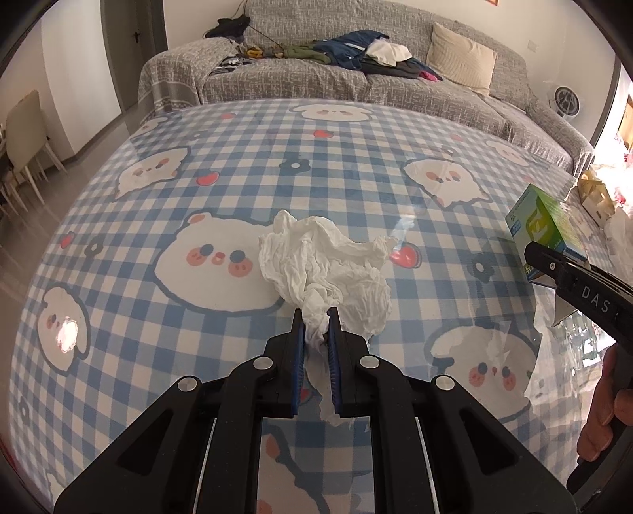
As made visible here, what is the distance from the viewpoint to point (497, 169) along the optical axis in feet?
0.86

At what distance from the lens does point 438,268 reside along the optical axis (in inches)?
6.31

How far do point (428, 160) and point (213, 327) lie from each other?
273 millimetres

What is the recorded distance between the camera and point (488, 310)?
5.57 inches

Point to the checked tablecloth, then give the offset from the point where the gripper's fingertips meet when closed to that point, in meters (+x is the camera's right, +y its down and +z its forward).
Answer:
(356, 158), offset (0.044, -0.139, 0.103)

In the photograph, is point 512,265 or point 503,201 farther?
point 503,201

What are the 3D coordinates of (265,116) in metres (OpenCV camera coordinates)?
(-0.068, -0.200, 0.294)

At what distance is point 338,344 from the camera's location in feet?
0.28

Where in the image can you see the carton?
(542, 222)

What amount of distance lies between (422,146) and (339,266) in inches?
9.26

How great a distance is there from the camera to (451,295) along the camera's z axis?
14.8 cm

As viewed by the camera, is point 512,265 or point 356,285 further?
point 512,265

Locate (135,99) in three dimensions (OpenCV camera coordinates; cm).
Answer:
(-220.5, -198.0, 188.3)

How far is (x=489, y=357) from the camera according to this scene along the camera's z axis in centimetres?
12.2

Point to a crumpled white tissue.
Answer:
(317, 265)

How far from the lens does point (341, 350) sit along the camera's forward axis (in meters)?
0.08

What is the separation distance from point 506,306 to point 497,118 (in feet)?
3.46

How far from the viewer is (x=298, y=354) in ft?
0.27

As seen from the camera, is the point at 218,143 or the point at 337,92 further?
the point at 337,92

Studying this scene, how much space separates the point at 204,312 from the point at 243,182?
12.5 centimetres
